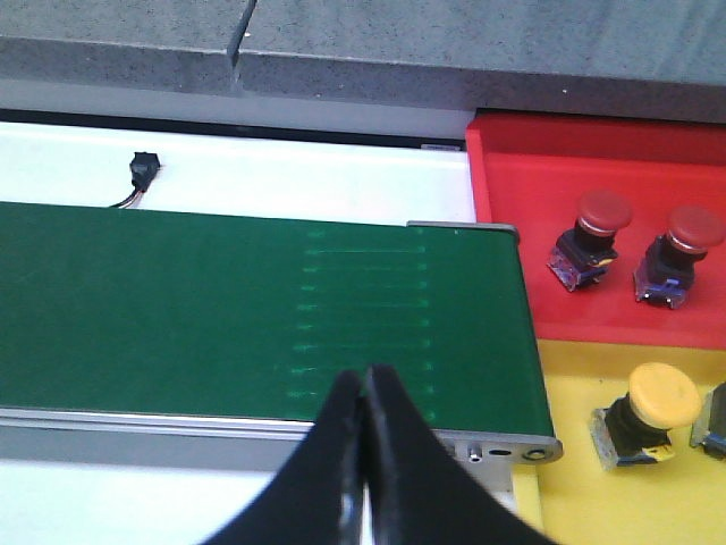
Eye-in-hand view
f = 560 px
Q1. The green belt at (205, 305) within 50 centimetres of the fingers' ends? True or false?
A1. True

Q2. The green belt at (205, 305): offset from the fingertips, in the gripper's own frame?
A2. 9.8 centimetres left / 7.5 centimetres down / 21.0 centimetres forward

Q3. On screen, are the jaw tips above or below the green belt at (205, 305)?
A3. Below

